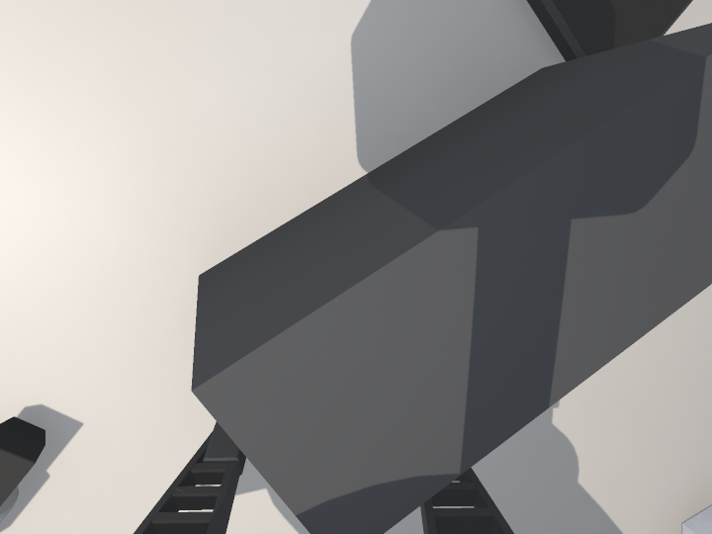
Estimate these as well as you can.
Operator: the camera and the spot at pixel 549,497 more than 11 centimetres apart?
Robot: yes
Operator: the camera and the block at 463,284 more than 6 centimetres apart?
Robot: yes
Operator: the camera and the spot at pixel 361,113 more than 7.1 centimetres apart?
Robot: yes
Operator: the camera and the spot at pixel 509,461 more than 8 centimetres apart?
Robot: yes
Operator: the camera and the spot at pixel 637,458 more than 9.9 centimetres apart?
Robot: yes
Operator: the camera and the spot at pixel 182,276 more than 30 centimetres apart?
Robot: no
